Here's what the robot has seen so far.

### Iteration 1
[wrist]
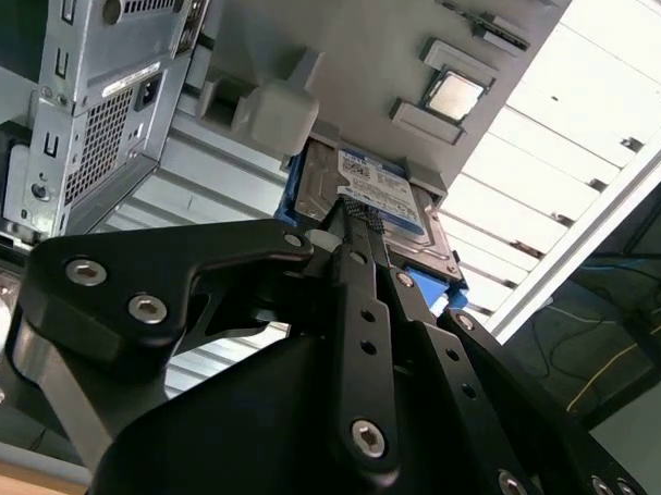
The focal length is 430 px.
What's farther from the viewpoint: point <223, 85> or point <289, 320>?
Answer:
Point <223, 85>.
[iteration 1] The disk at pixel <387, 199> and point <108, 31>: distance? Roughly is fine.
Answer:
179 mm.
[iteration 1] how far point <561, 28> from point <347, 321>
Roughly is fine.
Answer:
328 mm.

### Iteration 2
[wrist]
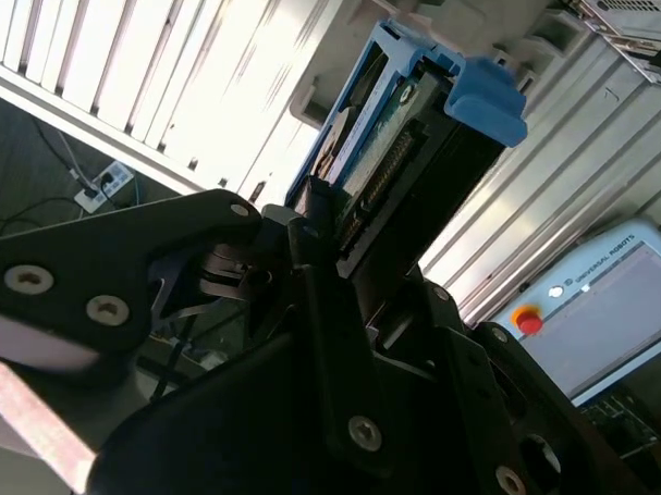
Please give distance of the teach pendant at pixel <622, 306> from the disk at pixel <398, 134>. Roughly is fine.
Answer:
576 mm.
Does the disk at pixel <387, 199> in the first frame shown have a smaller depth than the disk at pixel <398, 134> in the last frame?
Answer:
No.

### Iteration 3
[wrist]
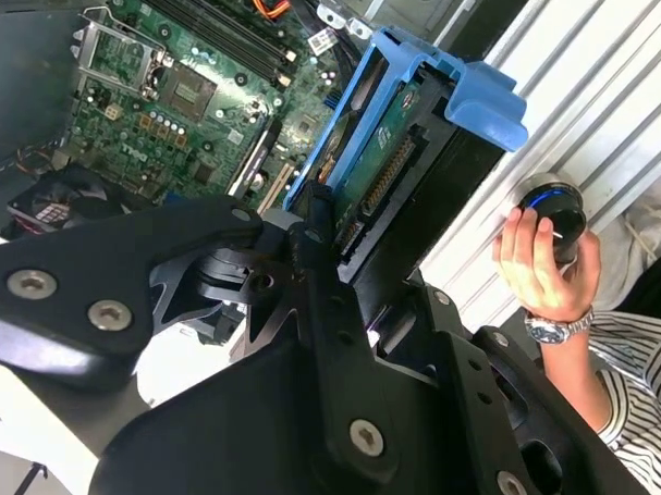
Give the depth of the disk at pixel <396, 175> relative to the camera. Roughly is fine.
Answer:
114 mm.
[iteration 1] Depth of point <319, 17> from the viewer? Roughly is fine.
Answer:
306 mm.
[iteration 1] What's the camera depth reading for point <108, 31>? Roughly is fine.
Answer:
179 mm.
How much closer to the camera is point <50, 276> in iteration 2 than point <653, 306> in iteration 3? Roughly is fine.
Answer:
643 mm.
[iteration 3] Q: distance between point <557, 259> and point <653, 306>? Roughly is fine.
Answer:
416 mm.
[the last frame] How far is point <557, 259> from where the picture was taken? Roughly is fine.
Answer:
441 mm.
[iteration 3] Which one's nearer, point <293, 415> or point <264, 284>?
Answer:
Point <293, 415>.
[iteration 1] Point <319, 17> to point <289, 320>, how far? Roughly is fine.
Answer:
267 mm.
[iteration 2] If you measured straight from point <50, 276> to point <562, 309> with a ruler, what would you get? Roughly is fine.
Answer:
600 mm.
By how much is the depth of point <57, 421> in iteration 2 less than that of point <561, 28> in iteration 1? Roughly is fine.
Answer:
252 mm.
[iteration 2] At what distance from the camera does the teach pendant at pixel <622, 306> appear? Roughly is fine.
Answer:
553 mm.
